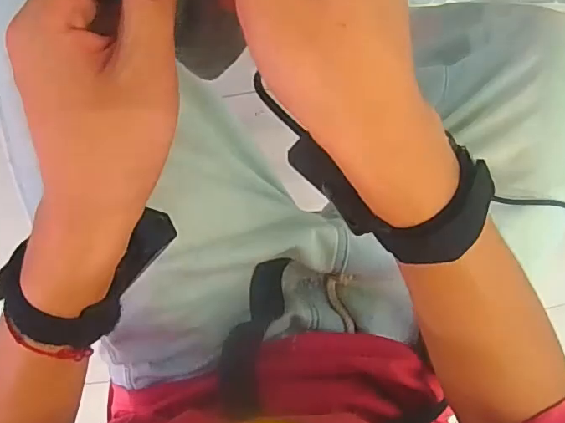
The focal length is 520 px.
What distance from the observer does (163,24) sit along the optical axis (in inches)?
7.28

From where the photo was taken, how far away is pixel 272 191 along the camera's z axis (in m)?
0.425

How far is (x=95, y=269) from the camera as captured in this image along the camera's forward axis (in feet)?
0.727

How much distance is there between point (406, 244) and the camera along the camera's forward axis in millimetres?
232

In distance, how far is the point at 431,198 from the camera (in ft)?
0.697
